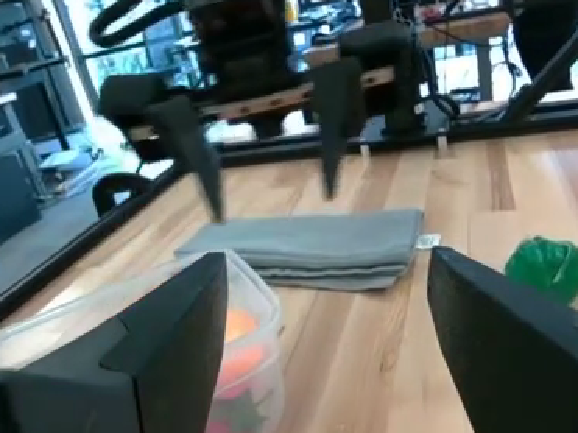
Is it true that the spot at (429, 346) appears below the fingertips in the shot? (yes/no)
yes
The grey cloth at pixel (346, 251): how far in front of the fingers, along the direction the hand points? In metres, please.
around 0.326 metres
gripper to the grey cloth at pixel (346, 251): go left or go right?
right
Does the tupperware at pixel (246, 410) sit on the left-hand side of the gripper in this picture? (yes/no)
yes
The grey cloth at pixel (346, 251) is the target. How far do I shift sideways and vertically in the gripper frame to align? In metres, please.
right: 0.053 metres; down: 0.164 metres
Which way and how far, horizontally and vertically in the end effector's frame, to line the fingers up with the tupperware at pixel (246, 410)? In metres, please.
left: 0.028 metres; down: 0.164 metres
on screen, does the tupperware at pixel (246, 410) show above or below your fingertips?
below
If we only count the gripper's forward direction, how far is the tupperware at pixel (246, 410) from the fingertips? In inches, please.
around 5.1 inches
